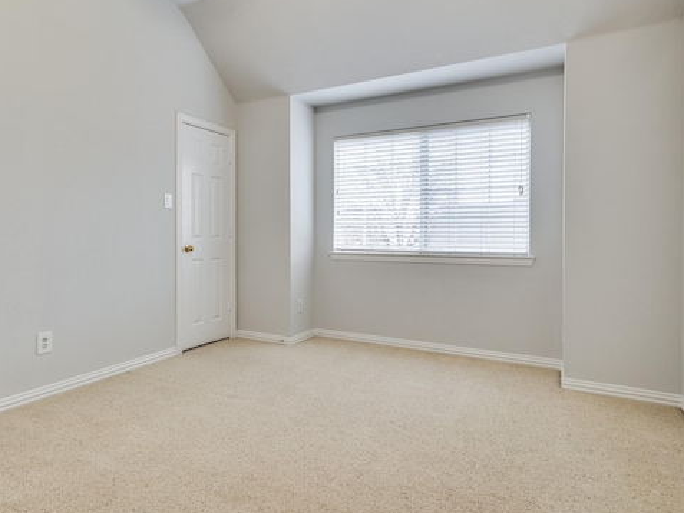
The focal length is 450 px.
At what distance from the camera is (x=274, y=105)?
3.98 meters

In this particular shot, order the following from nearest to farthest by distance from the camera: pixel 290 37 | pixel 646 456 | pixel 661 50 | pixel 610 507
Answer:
1. pixel 610 507
2. pixel 646 456
3. pixel 661 50
4. pixel 290 37

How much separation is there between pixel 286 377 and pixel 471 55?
260 centimetres

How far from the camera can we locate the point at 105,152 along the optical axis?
2.95 m

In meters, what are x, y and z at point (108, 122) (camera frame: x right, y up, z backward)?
(-1.62, 0.93, -2.96)

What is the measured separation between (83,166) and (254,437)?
6.70 feet

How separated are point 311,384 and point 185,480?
1262mm

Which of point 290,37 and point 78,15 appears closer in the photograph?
point 78,15

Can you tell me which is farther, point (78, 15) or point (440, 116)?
point (440, 116)

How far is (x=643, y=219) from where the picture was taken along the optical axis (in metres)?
2.75

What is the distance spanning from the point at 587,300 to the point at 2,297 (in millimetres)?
3488

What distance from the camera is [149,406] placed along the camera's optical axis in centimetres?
254

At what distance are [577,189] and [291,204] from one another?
2.23m

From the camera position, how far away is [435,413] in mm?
2530

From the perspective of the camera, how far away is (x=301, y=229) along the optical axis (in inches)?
164

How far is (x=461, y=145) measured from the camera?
3.71 meters

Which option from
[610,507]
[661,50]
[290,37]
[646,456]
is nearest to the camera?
[610,507]

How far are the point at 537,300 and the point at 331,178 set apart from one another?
6.82 ft

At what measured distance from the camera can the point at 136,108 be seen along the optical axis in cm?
315

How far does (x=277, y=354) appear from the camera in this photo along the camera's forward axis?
3672 millimetres

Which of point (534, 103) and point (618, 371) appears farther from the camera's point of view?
point (534, 103)

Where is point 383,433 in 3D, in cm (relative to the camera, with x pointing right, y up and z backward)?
(20, -88, -226)

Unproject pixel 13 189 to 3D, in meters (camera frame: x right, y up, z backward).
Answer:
(-1.88, 0.38, -2.43)
